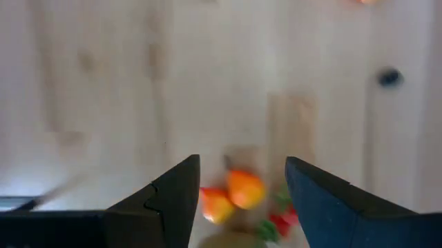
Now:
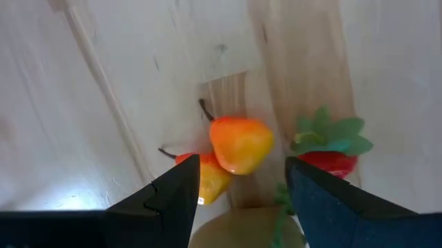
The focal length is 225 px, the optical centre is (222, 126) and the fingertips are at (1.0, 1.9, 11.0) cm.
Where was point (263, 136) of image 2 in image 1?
[259, 188]
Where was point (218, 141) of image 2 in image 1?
[232, 184]
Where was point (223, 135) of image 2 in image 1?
[235, 181]
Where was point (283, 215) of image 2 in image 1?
[260, 240]
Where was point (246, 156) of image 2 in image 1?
[248, 198]
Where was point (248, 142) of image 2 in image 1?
[250, 190]
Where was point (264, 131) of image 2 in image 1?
[260, 186]
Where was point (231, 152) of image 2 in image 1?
[239, 193]
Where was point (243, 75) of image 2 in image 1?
[254, 147]
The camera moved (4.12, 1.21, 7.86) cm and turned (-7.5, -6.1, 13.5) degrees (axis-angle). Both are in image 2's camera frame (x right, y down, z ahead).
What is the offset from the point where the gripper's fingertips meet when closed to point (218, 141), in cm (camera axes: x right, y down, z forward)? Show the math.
In image 1: (232, 184)
Lens distortion: small
Corrected for the turn = (232, 184) rotated by (7.5, 6.1, -13.5) degrees = (265, 148)
Parallax in x = 265 - 218 = 47 px
Pixels from centre = 265 - 222 = 43 px
Depth = (focal length * move right - pixels from centre * move ahead) / parallax = (225 * 4.12 - 43 * 7.86) / 47 = (927 - 337.98) / 47 = 589.02 / 47 = 12.5 cm
Right of the camera = (x - centre x) * depth / focal length = (218 - 222) * 12.5 / 225 = -0.2 cm
Down from the camera = (y - centre y) * depth / focal length = (141 - 126) * 12.5 / 225 = 0.8 cm
Offset = (right, down, depth) - fingertips = (-0.2, 0.8, 12.5) - (1.0, 1.9, 11.0) = (-1.2, -1.1, 1.5) cm
Between the fingers? no
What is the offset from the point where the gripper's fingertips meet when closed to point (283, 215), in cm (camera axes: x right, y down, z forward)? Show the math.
In image 1: (260, 240)
Lens distortion: small
Corrected for the turn = (260, 240) rotated by (7.5, 6.1, -13.5) degrees = (304, 194)
Parallax in x = 304 - 283 = 21 px
Pixels from centre = 304 - 222 = 82 px
Depth = (focal length * move right - pixels from centre * move ahead) / parallax = (225 * 4.12 - 82 * 7.86) / 21 = (927 - 644.52) / 21 = 282.48 / 21 = 13.5 cm
Right of the camera = (x - centre x) * depth / focal length = (283 - 222) * 13.5 / 225 = 3.7 cm
Down from the camera = (y - centre y) * depth / focal length = (215 - 126) * 13.5 / 225 = 5.3 cm
Offset = (right, down, depth) - fingertips = (3.7, 5.3, 13.5) - (1.0, 1.9, 11.0) = (2.7, 3.4, 2.5) cm
Between the fingers? no
